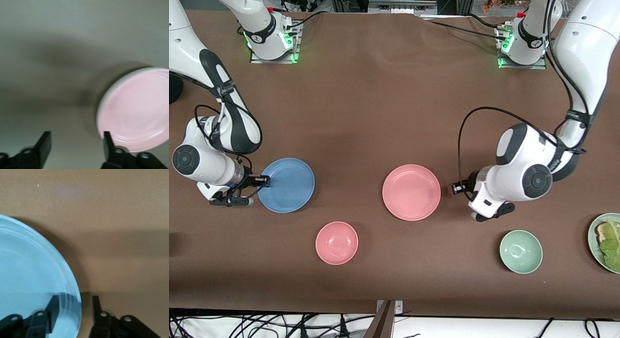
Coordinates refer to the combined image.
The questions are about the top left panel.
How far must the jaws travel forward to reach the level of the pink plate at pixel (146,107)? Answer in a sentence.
Measured along the approach axis, the fingertips are short of the pink plate at pixel (146,107) by 12.8 cm.
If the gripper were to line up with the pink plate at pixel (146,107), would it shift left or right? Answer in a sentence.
In this image, the pink plate at pixel (146,107) sits on the gripper's right.
